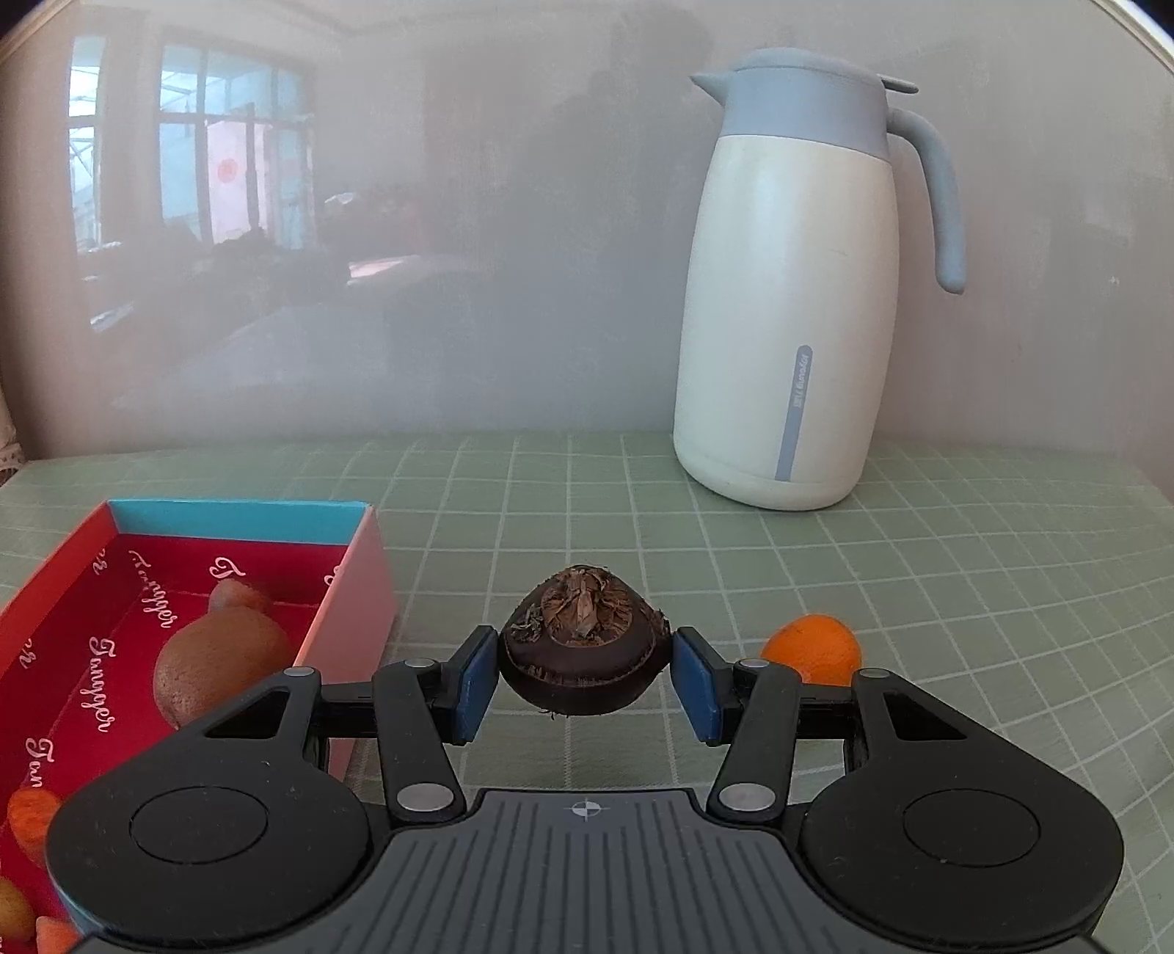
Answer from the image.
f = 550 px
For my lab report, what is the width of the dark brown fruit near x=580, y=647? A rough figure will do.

4 centimeters.

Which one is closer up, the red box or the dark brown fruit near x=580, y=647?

The dark brown fruit.

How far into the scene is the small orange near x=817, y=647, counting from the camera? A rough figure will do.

17 centimeters.

